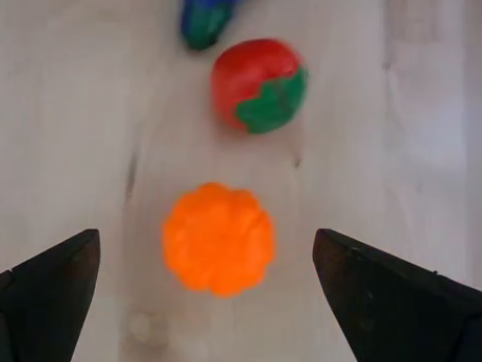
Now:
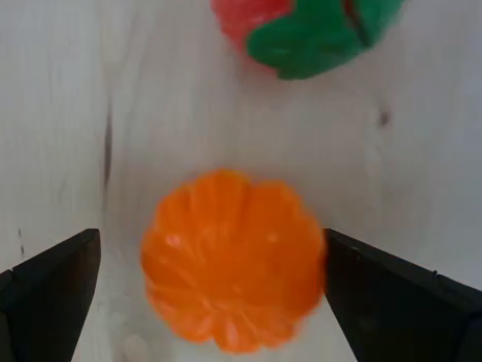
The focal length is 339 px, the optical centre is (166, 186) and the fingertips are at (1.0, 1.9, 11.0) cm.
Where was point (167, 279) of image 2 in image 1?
[184, 244]
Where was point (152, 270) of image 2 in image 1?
[175, 238]
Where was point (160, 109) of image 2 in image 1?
[169, 148]
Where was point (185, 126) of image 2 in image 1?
[184, 160]
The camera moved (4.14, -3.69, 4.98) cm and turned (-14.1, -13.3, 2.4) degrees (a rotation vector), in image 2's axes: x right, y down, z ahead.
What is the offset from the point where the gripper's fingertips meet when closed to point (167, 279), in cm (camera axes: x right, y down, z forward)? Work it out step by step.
In image 1: (184, 244)
Lens distortion: small
With the camera's turn undone = (184, 244) rotated by (14.1, 13.3, -2.4) degrees = (266, 158)
Disparity in y = 158 − 279 = -121 px
Pixels from centre = 158 − 186 = -28 px
Depth = (focal length × move down − pixels from centre × move ahead) / disparity = (339 × (-3.69) − (-28) × 4.98) / (-121) = (-1250.91 − (-139.44)) / (-121) = -1111.47 / (-121) = 9.2 cm
Right of the camera = (x − centre x) × depth / focal length = (167 − 166) × 9.2 / 339 = 0.0 cm
Down from the camera = (y − centre y) × depth / focal length = (279 − 186) × 9.2 / 339 = 2.5 cm
Offset = (right, down, depth) − fingertips = (0.0, 2.5, 9.2) − (1.0, 1.9, 11.0) = (-1.0, 0.6, -1.8) cm
Between the fingers? yes
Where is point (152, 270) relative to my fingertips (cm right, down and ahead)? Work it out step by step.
In image 1: (175, 238)
Lens distortion: small
With the camera's turn undone = (175, 238) rotated by (14.1, 13.3, -2.4) degrees = (256, 152)
Disparity in y = 152 − 270 = -118 px
Pixels from centre = 152 − 186 = -34 px
Depth = (focal length × move down − pixels from centre × move ahead) / disparity = (339 × (-3.69) − (-34) × 4.98) / (-118) = (-1250.91 − (-169.32)) / (-118) = -1081.59 / (-118) = 9.2 cm
Right of the camera = (x − centre x) × depth / focal length = (152 − 166) × 9.2 / 339 = -0.4 cm
Down from the camera = (y − centre y) × depth / focal length = (270 − 186) × 9.2 / 339 = 2.3 cm
Offset = (right, down, depth) − fingertips = (-0.4, 2.3, 9.2) − (1.0, 1.9, 11.0) = (-1.4, 0.4, -1.8) cm
Between the fingers? yes
